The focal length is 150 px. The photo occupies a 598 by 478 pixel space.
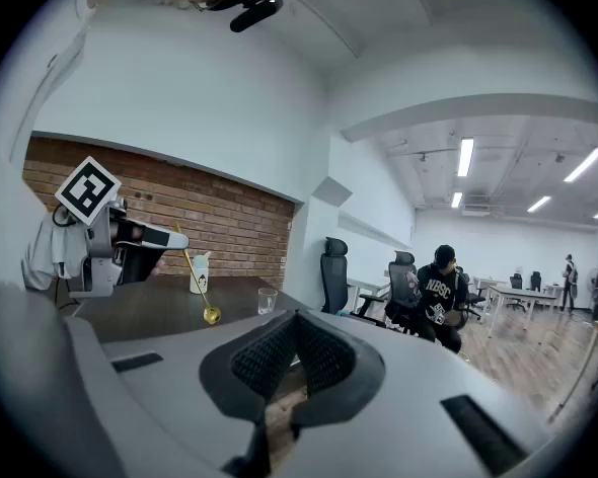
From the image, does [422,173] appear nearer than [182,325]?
No

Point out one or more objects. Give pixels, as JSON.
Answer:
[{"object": "spoon", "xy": [213, 316]}]

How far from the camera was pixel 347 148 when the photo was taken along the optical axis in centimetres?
125.6

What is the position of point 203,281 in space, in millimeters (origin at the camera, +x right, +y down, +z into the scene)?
(-456, 202, 654)

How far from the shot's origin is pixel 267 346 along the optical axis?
75 mm

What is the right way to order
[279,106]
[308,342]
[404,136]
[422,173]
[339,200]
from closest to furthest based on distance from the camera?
[308,342], [279,106], [339,200], [404,136], [422,173]

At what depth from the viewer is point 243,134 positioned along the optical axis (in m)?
0.835

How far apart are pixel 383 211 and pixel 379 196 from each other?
295 mm

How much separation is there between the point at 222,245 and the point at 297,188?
698mm

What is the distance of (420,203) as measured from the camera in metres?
4.095

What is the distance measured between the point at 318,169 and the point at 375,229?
1.624m

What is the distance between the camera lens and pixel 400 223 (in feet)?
10.703

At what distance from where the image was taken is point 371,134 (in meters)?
1.110

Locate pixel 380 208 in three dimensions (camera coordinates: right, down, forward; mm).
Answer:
(1358, -511, 2343)

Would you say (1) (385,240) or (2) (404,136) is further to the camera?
(1) (385,240)

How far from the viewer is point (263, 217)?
1.154 m

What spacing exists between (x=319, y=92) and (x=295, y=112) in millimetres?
582

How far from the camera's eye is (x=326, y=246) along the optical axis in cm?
136.7
